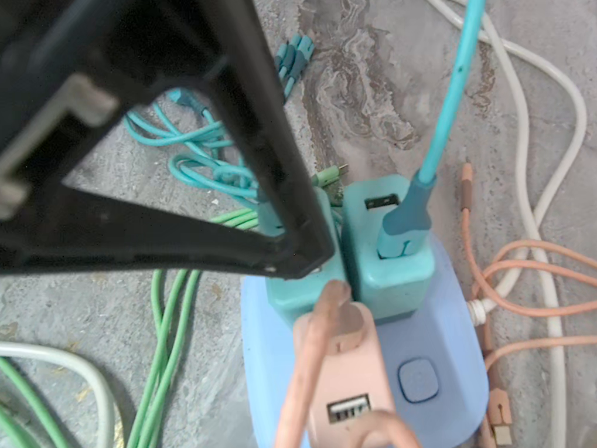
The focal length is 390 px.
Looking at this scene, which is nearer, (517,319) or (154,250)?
(154,250)

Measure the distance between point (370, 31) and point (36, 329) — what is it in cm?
26.7

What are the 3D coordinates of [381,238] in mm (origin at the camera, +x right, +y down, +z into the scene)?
(27, 4, 123)

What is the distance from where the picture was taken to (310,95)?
0.881ft

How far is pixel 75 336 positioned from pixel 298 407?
0.565 feet

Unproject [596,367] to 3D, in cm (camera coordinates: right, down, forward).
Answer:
(14.6, 6.6, 16.8)

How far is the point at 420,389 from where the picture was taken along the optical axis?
14.9 cm

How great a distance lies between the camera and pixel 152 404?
0.604 feet

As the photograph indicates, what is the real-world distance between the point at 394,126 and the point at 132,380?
196 millimetres

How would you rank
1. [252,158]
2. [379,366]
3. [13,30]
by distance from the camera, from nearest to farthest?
1. [13,30]
2. [252,158]
3. [379,366]

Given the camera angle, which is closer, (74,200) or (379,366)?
(74,200)

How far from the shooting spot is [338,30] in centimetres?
29.5

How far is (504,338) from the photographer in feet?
0.594

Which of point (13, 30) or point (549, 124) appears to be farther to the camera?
point (549, 124)

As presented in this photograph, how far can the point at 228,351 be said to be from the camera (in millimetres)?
196

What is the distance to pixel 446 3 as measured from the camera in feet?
0.957

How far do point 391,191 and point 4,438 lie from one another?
0.646ft

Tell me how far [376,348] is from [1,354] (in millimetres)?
183

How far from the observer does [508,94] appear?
0.252 meters

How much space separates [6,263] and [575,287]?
22.8 centimetres

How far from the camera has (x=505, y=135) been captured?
0.238 meters

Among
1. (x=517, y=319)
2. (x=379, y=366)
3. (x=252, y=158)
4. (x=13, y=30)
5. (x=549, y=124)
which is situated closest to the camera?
(x=13, y=30)

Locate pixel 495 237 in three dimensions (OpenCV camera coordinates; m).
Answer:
(0.111, 0.007, 0.206)
